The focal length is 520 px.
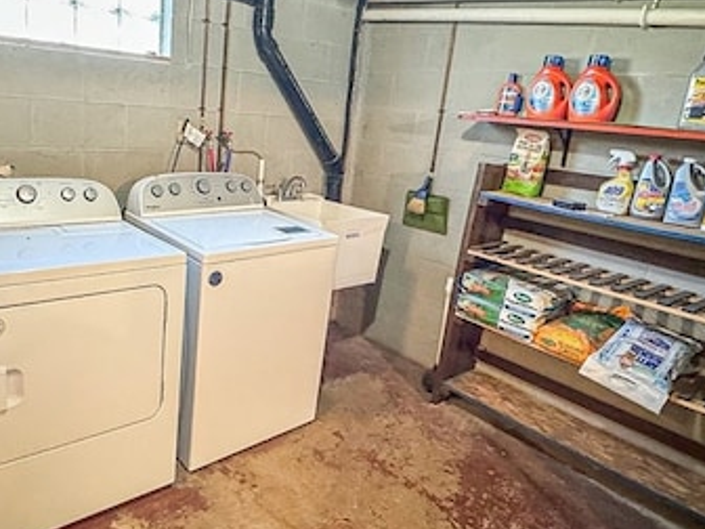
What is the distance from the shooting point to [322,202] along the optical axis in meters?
3.06

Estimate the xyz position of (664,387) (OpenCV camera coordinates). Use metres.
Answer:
(1.12, 0.45, 2.26)

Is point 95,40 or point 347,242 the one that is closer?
point 95,40

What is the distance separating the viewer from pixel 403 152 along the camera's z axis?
3268mm

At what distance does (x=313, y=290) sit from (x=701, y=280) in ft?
5.09

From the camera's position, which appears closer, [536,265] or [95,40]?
[95,40]

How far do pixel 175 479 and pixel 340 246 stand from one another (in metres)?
1.36

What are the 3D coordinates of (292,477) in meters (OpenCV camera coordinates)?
(-0.27, 0.85, 2.15)

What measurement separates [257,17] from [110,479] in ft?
7.40

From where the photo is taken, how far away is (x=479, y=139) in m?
2.97

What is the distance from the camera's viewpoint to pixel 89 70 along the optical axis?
6.88ft

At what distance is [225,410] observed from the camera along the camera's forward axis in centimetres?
207

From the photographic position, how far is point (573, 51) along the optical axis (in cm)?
261

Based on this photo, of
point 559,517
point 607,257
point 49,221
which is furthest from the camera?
point 607,257

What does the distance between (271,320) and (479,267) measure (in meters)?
1.21

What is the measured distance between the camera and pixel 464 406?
2912mm

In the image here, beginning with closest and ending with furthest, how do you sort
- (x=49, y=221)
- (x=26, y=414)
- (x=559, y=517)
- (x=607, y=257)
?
1. (x=26, y=414)
2. (x=49, y=221)
3. (x=559, y=517)
4. (x=607, y=257)

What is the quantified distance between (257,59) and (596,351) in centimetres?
212

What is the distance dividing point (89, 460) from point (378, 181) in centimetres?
237

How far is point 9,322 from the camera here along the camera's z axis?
132 centimetres

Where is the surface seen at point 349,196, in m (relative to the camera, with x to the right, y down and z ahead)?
(-0.06, -0.47, 3.57)

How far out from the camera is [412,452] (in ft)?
8.10
